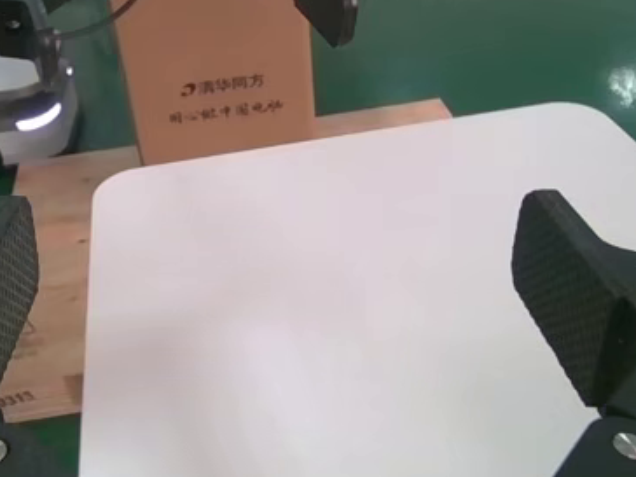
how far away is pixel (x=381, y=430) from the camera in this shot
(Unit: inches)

21.8 inches

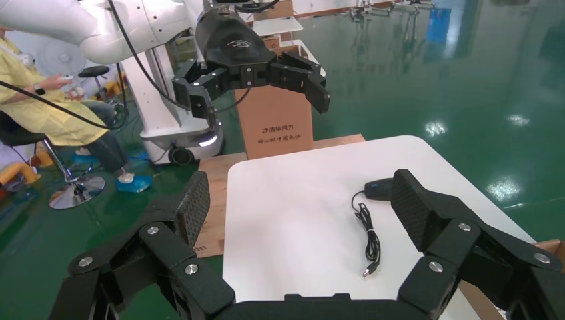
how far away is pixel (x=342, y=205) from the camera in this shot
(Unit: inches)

25.7 inches

